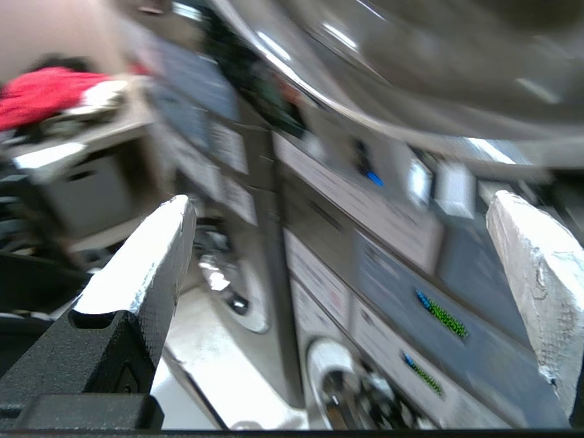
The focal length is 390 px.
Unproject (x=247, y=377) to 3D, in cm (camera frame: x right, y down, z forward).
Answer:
(-16.8, 60.7, 152.7)

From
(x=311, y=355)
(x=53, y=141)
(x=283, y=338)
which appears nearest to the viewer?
(x=311, y=355)

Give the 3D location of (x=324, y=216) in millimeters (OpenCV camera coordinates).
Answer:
(45, -4, 546)

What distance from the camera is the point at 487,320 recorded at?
360 mm

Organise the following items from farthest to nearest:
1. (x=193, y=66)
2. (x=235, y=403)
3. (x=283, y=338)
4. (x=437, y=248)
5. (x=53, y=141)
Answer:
(x=235, y=403) > (x=53, y=141) > (x=283, y=338) > (x=193, y=66) > (x=437, y=248)

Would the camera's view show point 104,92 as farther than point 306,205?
Yes

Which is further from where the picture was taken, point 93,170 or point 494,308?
point 93,170

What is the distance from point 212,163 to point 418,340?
58.8 centimetres

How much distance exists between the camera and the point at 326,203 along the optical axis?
1.727ft

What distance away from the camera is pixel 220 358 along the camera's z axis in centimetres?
160.4

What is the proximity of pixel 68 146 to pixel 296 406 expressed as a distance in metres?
1.148

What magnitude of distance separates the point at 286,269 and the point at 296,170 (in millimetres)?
380

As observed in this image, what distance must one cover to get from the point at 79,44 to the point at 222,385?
1556mm

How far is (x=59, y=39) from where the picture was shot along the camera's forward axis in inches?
67.52

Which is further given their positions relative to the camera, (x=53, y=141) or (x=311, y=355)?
(x=53, y=141)

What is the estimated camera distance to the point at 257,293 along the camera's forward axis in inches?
43.15

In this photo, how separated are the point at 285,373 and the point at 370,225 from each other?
94.1cm

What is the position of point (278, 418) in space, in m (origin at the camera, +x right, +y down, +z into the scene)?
(-0.045, 0.704, 1.402)

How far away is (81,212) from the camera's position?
58.81 inches

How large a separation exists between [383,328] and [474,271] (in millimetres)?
221

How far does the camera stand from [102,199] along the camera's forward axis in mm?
1515

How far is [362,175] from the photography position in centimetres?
42.6

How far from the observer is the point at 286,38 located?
254 mm
